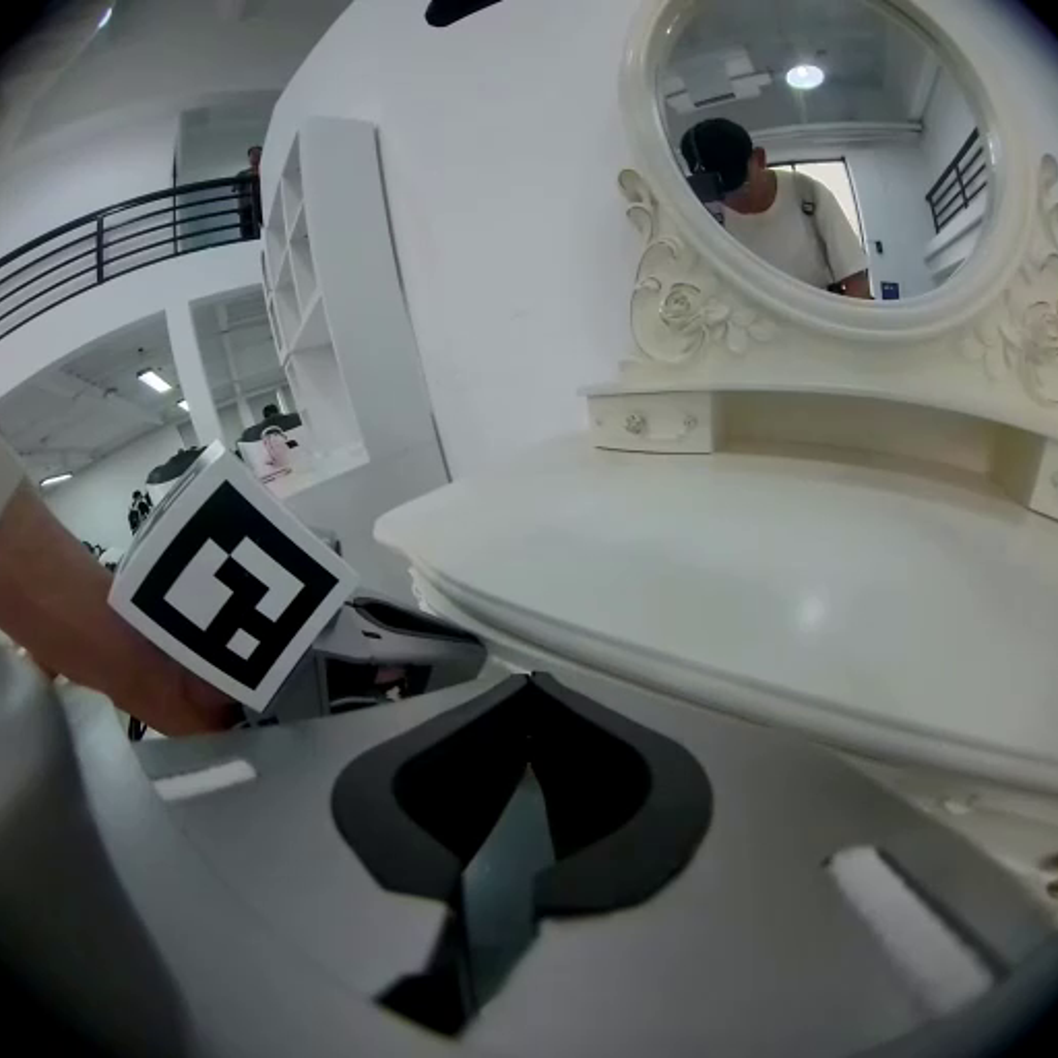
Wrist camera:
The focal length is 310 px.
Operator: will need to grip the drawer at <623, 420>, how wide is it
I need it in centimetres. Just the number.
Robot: 7.1
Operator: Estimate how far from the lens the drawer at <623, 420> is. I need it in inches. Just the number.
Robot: 15.3
